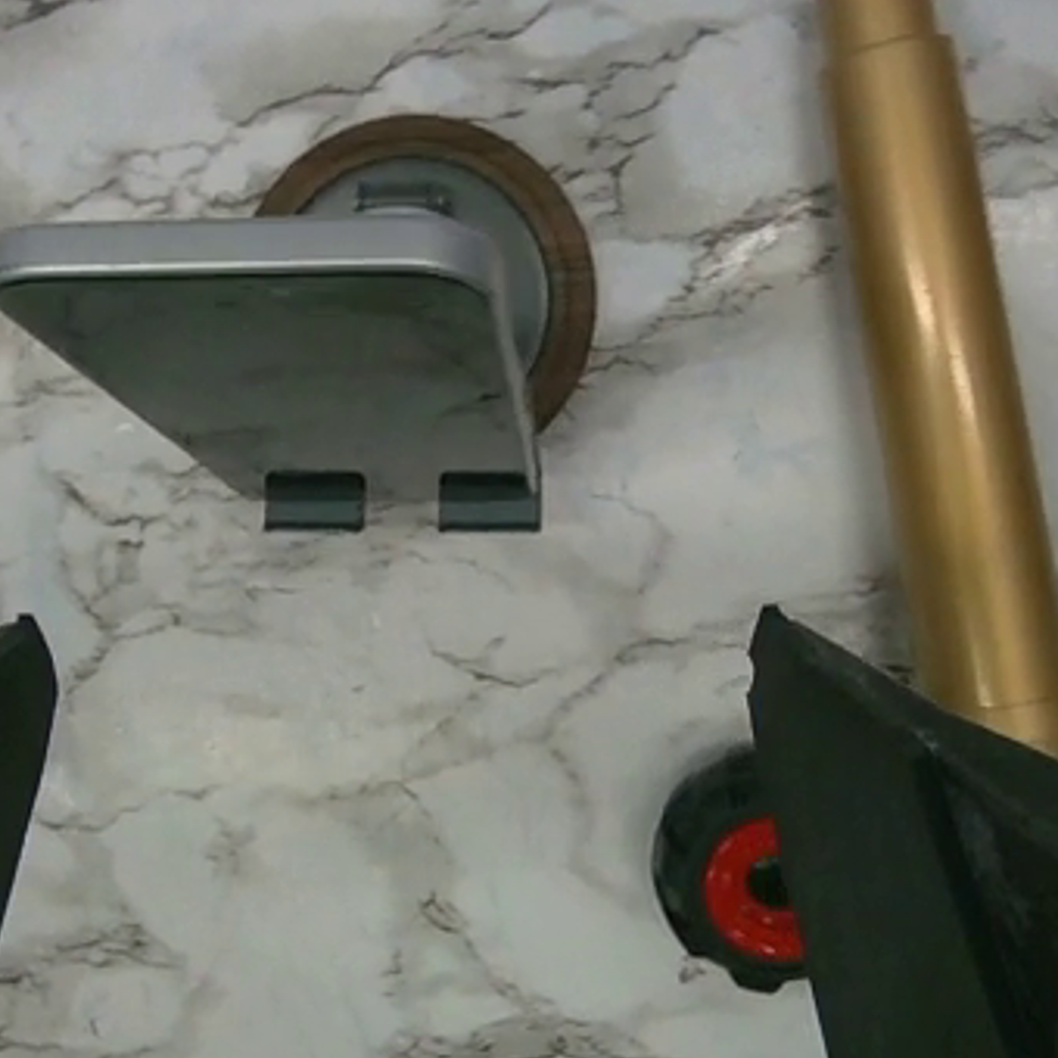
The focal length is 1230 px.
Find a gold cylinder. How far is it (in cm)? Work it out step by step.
Pixel: (944, 331)
Edge pixels: (875, 393), (1015, 362)
Span in the image = sqrt((1015 - 875)^2 + (393 - 362)^2) = 143 px
Real span: about 3.1 cm
Depth = focal length * real span / span in the image = 1230 * 3.1 / 143 = 26.7 cm
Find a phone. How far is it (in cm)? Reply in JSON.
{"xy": [269, 381], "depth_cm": 20.5}
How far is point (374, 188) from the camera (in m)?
0.297
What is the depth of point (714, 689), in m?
0.321
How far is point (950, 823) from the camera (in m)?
0.091
